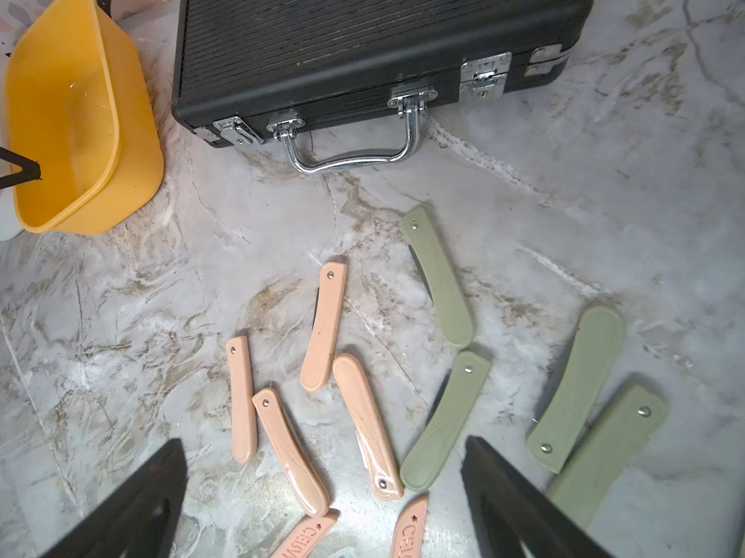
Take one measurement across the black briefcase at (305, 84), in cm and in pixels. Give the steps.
Physical span ≈ 28.2 cm
Opposite edges: (173, 84), (542, 84)
Span in the image = 542 - 173 = 369 px
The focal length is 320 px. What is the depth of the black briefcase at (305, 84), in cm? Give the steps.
Distance = focal length · physical span / span in the image = 320 · 28.2 / 369 = 24.5 cm
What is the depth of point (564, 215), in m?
0.209
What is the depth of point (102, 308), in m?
0.366
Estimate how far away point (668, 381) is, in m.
0.181
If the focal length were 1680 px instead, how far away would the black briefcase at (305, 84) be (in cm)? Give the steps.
Distance = focal length · physical span / span in the image = 1680 · 28.2 / 369 = 128.4 cm
